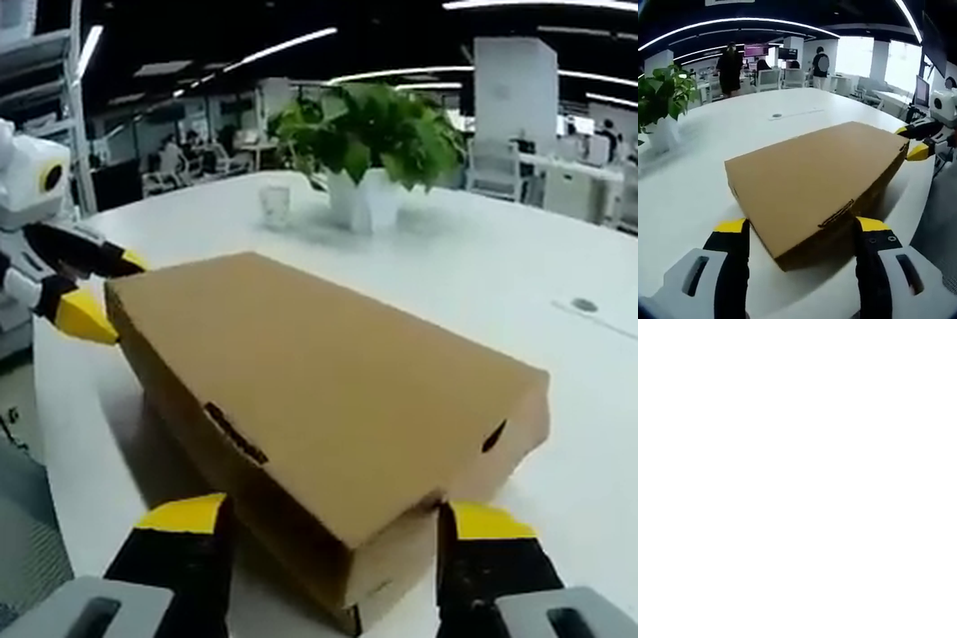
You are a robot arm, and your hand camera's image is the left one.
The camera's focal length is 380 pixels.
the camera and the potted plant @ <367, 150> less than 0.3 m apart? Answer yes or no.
No.
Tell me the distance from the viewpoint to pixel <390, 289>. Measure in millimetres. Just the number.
497
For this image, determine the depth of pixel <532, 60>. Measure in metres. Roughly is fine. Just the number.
3.73
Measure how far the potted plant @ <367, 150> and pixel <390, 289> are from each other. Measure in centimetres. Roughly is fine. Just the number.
26
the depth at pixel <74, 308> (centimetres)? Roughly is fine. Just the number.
21
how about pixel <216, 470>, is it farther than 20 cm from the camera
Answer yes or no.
No.
